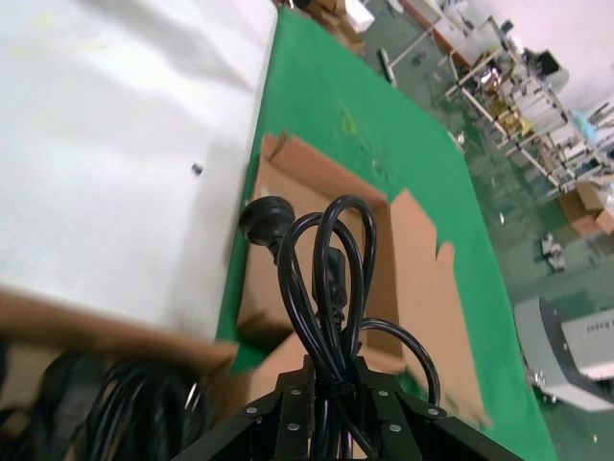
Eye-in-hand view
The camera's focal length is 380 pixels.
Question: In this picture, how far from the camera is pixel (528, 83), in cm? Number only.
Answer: 430.6

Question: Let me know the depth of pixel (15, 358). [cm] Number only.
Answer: 24.1

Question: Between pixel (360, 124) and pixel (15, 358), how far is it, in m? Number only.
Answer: 0.628

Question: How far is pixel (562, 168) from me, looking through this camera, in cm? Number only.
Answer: 496.9

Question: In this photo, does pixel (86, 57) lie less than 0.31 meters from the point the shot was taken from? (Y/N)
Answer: N

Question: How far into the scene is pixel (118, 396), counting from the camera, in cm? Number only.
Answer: 24.1

